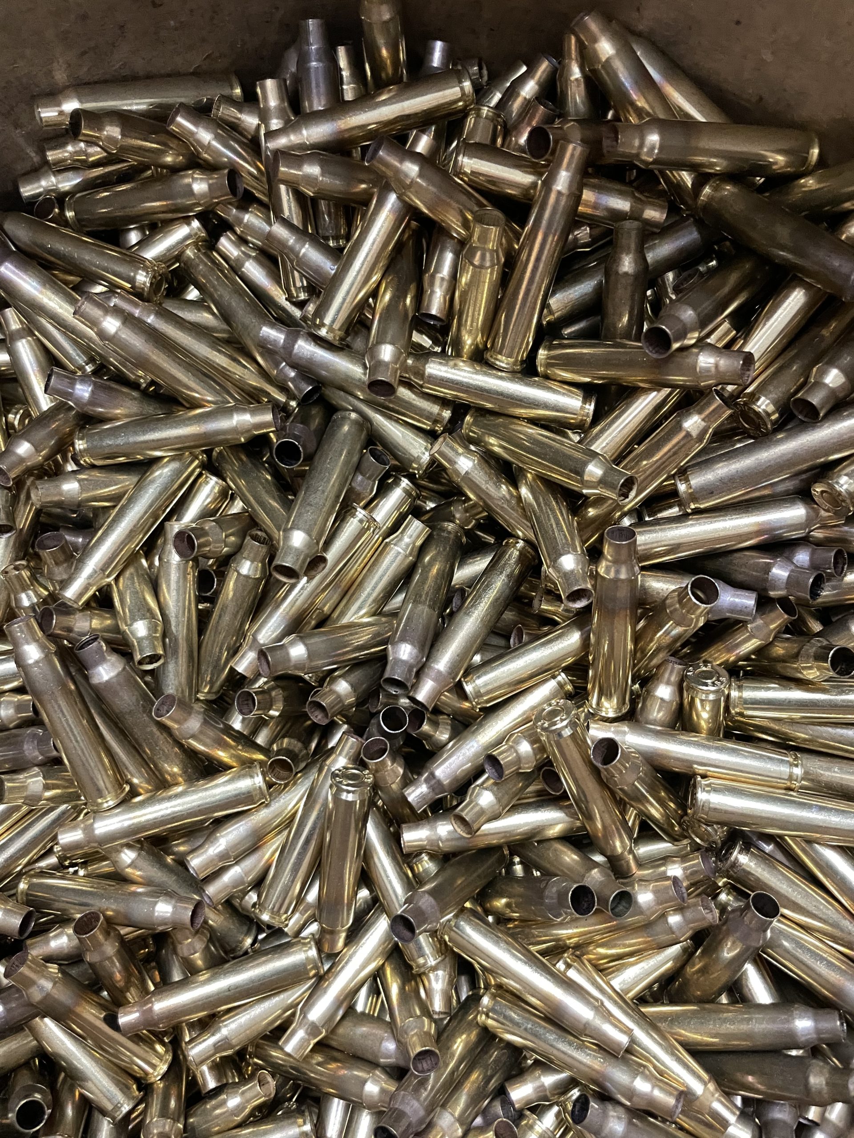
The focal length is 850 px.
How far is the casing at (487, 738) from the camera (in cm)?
19.5
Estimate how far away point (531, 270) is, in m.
0.17
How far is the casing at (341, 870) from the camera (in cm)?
19.7
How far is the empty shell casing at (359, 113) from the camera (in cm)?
18.3
